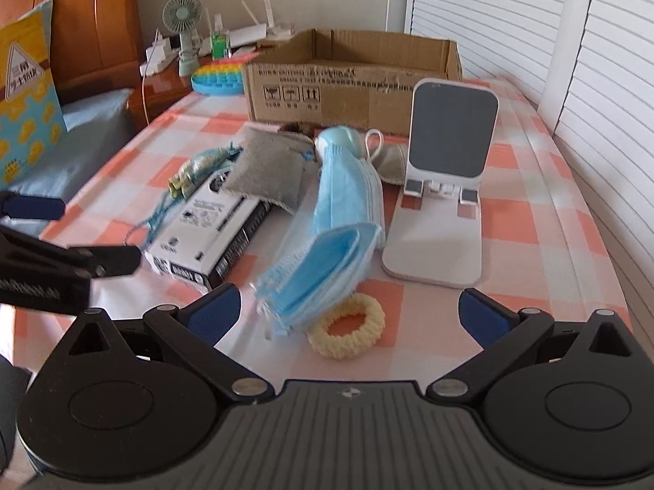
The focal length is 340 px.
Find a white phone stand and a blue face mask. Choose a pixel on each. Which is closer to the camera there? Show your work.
White phone stand: at (434, 238), depth ≈ 26.2 cm
Blue face mask: at (310, 281), depth ≈ 19.9 cm
Compare the depths: 19.9 < 26.2
Closer: blue face mask
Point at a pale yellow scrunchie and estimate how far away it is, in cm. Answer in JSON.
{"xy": [333, 347], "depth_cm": 18.3}
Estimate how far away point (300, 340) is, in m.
0.198
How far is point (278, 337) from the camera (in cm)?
20.0
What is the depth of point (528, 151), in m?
0.374
